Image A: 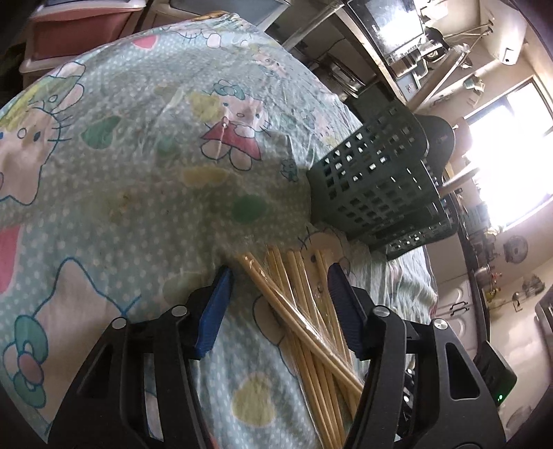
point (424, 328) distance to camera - 6 cm
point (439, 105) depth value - 133 cm
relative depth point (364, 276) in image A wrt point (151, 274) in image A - 13 cm
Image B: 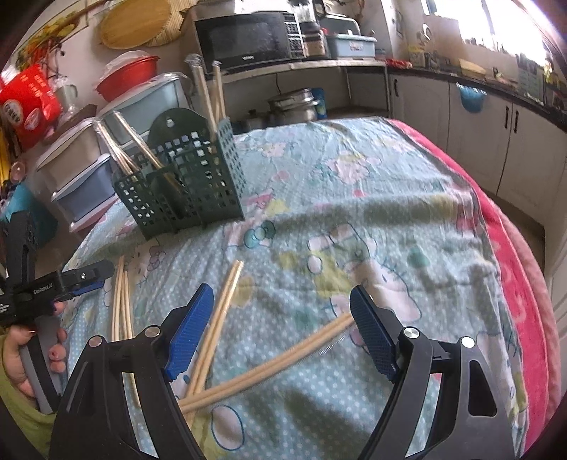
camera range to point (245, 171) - 39 cm
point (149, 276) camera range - 23 cm
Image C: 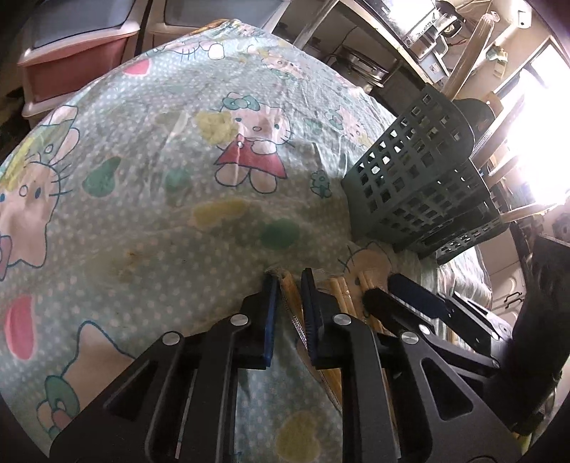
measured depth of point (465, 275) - 26 cm
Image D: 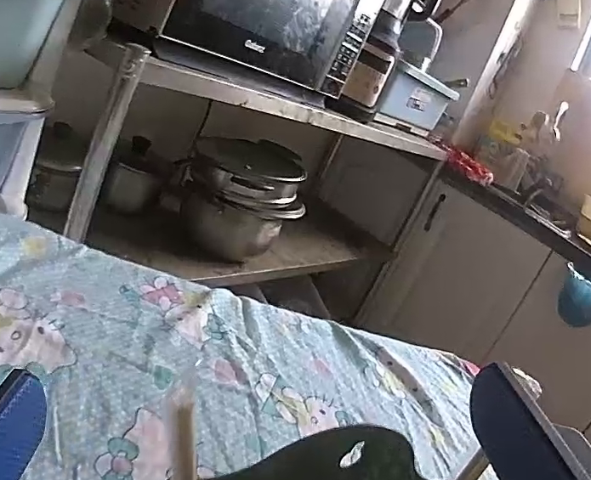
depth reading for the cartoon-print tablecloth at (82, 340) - 43 cm
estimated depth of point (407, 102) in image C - 120 cm
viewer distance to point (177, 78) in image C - 15 cm
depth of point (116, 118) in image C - 11 cm
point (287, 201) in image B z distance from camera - 29 cm
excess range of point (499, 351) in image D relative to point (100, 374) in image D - 110 cm
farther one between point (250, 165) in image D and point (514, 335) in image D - Point (514, 335) in image D
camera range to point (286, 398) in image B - 11 cm
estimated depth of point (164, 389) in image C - 4 cm
